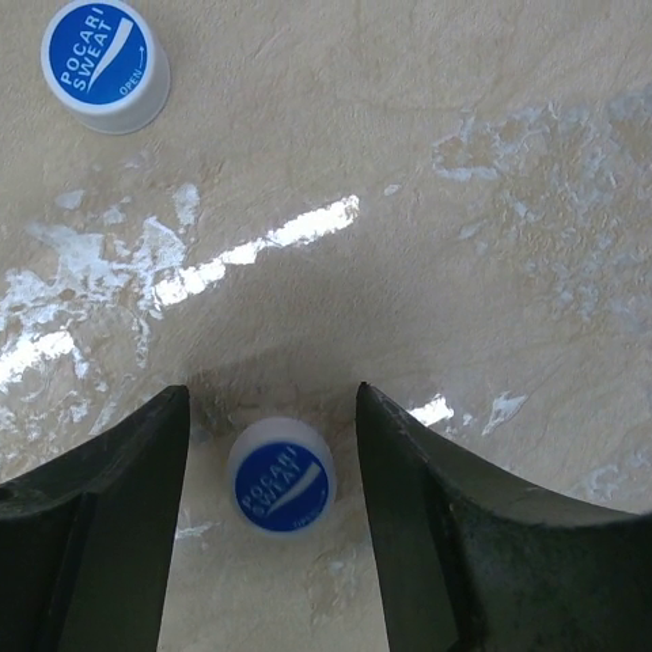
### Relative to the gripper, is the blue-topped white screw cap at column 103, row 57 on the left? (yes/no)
yes

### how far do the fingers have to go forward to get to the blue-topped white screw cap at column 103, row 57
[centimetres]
5.5 cm

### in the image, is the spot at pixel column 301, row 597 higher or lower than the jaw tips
lower

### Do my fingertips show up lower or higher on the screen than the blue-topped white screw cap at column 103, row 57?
lower

